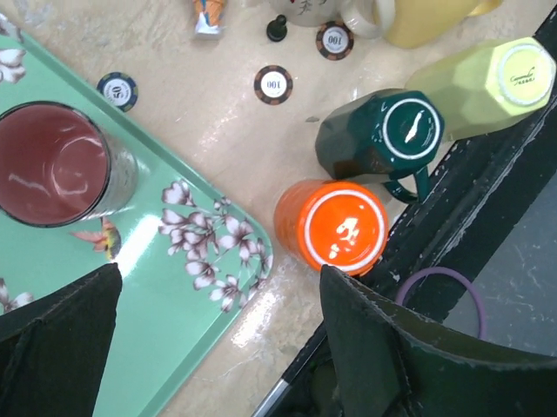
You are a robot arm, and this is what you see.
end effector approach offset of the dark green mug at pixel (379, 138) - 0.152 meters
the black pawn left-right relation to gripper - right
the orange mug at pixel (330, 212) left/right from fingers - 0.083 meters right
